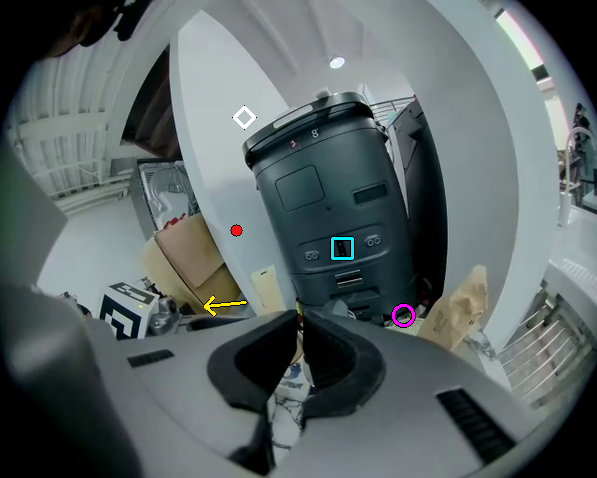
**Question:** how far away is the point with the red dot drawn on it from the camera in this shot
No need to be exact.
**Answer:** 59 cm

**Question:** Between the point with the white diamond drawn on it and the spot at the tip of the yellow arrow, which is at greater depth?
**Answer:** the point with the white diamond drawn on it

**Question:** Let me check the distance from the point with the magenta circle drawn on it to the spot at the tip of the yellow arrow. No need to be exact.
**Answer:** 90 cm

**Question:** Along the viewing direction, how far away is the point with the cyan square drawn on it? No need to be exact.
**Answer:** 49 cm

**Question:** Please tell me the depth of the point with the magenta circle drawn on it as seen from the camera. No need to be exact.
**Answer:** 53 cm

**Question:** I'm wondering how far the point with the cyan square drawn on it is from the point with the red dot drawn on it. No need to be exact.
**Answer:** 45 cm

